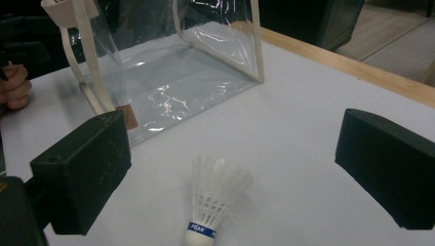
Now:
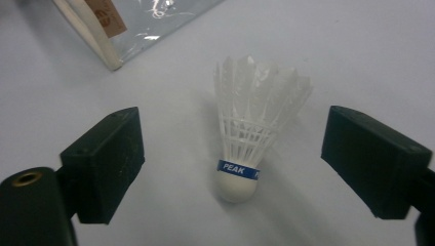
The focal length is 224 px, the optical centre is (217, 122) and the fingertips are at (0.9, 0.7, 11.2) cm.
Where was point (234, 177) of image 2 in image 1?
[197, 235]
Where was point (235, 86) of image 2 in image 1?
[202, 172]
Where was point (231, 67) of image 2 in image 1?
[201, 160]
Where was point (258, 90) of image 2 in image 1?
[215, 176]
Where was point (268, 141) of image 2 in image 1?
[222, 210]
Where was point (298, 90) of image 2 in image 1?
[241, 178]
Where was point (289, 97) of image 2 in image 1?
[235, 182]
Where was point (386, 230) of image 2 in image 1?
out of view
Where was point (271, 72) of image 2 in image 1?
[224, 166]
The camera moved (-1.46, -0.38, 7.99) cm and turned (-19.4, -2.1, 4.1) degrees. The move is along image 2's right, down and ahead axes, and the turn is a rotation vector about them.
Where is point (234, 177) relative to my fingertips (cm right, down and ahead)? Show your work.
In image 1: (197, 235)
Lens distortion: small
Corrected for the turn = (197, 235) rotated by (19.4, 2.1, -4.1) degrees = (212, 152)
Disparity in y = 152 − 177 = -25 px
Pixels from centre = 152 − 122 = 30 px
Depth = (focal length × move down − pixels from centre × move ahead) / disparity = (224 × (-0.38) − 30 × 7.99) / (-25) = (-85.12 − 239.7) / (-25) = -324.82 / (-25) = 13.0 cm
Right of the camera = (x − centre x) × depth / focal length = (234 − 217) × 13.0 / 224 = 1.0 cm
Down from the camera = (y − centre y) × depth / focal length = (177 − 122) × 13.0 / 224 = 3.2 cm
From the fingertips = (right, down, depth) − fingertips = (1.0, 3.2, 13.0) − (0.9, 0.7, 11.2) = (0.1, 2.5, 1.8) cm
Between the fingers? no
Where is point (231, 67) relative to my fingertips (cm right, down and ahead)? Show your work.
In image 1: (201, 160)
Lens distortion: small
Corrected for the turn = (201, 160) rotated by (19.4, 2.1, -4.1) degrees = (209, 84)
Disparity in x = 209 − 231 = -22 px
Pixels from centre = 209 − 217 = -8 px
Depth = (focal length × move right − pixels from centre × move ahead) / disparity = (224 × (-1.46) − (-8) × 7.99) / (-22) = (-327.04 − (-63.92)) / (-22) = -263.12 / (-22) = 12.0 cm
Right of the camera = (x − centre x) × depth / focal length = (231 − 217) × 12.0 / 224 = 0.8 cm
Down from the camera = (y − centre y) × depth / focal length = (67 − 122) × 12.0 / 224 = -2.9 cm
From the fingertips = (right, down, depth) − fingertips = (0.8, -2.9, 12.0) − (0.9, 0.7, 11.2) = (-0.1, -3.6, 0.8) cm
Between the fingers? no
